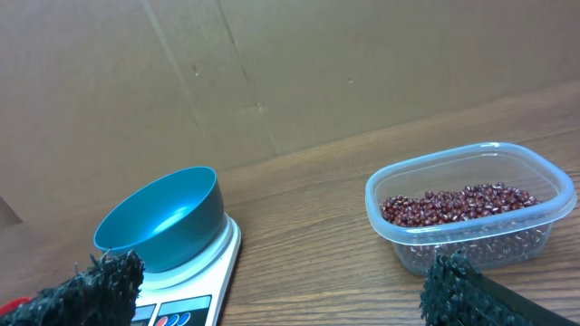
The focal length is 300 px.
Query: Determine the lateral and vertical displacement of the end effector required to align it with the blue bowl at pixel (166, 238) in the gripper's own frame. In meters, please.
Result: Left: 0.135 m and down: 0.140 m
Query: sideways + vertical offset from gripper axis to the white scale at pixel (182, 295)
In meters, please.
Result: Left: 0.122 m and down: 0.210 m
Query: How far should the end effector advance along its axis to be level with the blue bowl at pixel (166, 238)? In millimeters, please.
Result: 186 mm
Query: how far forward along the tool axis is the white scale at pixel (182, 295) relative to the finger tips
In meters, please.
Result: 0.170 m
